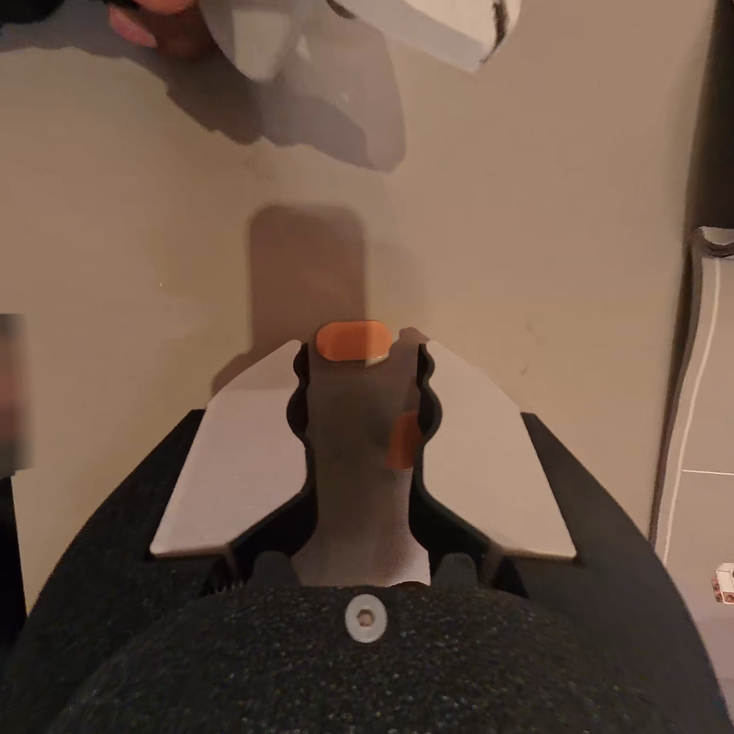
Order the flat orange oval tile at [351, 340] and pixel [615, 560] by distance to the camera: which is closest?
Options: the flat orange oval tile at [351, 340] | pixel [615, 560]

pixel [615, 560]

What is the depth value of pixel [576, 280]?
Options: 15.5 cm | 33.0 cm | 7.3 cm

15.5 cm

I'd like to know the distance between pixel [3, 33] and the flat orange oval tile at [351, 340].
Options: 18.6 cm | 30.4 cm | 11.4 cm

18.6 cm

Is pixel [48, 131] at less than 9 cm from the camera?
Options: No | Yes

No

